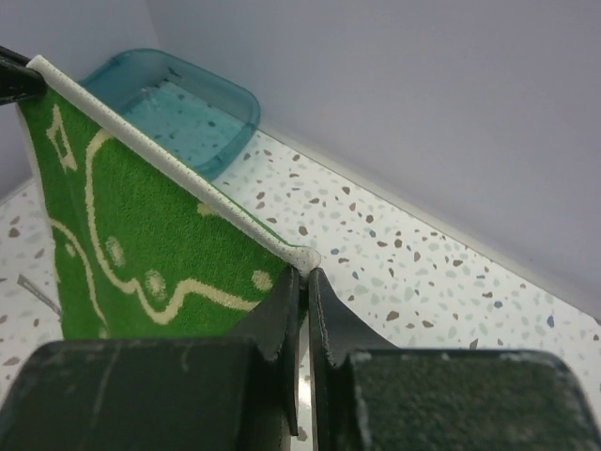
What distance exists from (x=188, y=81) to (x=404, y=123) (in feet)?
1.68

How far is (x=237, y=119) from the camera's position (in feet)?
2.67

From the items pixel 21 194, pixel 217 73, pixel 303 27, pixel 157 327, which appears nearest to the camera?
pixel 157 327

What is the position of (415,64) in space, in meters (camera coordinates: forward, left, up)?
(0.519, -0.152, 0.236)

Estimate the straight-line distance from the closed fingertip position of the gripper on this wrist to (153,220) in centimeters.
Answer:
9.8

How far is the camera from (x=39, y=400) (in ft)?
0.10

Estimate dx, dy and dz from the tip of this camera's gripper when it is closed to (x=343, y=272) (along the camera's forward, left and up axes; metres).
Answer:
(0.501, -0.063, -0.054)

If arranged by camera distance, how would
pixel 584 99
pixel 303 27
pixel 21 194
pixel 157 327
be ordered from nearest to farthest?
pixel 157 327
pixel 584 99
pixel 303 27
pixel 21 194

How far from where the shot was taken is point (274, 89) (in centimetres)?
73.1

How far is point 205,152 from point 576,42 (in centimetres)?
62.7

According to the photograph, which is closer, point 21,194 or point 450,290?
point 450,290

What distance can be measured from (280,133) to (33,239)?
509mm

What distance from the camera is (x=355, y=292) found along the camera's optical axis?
2.073ft

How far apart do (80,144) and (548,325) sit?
707 mm

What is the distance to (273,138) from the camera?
79.8 cm

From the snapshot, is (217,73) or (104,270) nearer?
(104,270)

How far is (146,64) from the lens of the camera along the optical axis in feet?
2.74

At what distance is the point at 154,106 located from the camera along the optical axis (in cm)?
82.8

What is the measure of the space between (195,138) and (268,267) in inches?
27.59

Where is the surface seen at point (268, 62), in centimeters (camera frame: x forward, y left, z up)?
(68.6, 7.4, 31.5)

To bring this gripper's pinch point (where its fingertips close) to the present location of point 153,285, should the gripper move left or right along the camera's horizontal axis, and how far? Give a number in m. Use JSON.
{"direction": "left", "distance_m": 0.088}

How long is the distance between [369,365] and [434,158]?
0.64 metres

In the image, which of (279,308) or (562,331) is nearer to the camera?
(279,308)

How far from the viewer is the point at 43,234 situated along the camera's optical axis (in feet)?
2.16

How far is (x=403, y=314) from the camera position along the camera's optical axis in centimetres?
61.7

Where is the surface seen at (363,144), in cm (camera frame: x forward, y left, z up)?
(69.8, -10.5, 16.4)

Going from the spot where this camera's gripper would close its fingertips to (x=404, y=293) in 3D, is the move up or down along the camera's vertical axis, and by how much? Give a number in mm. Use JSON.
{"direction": "down", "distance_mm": 89}
